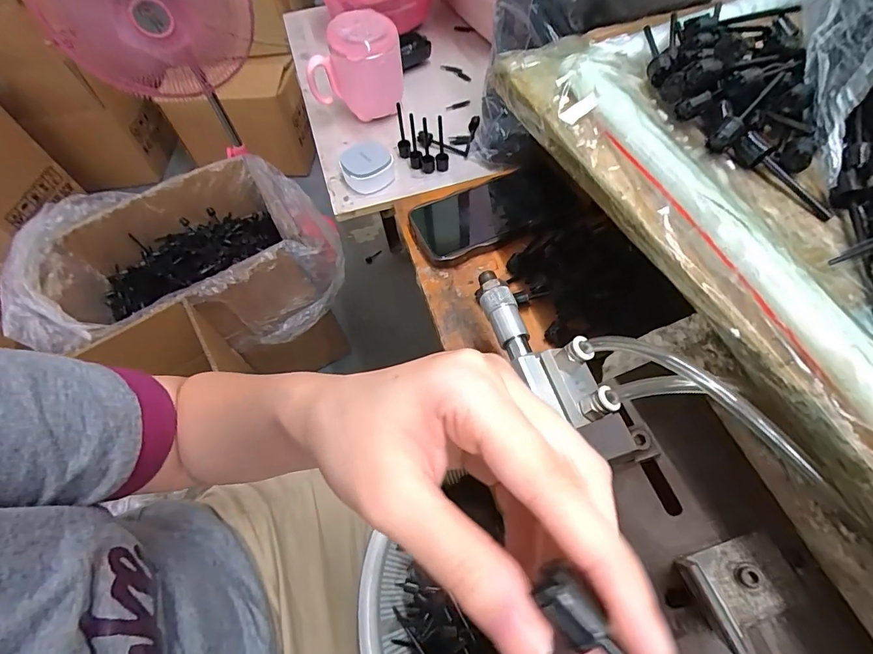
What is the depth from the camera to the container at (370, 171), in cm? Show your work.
Opposite edges: (339, 165), (393, 165)
Actual size parallel to the image plane ≈ 6.1 cm
Size in pixels = 393 - 339 = 54 px
Focal length ≈ 420 px
Distance from the camera = focal length · actual size / size in pixels = 420 · 6.1 / 54 = 47.4 cm
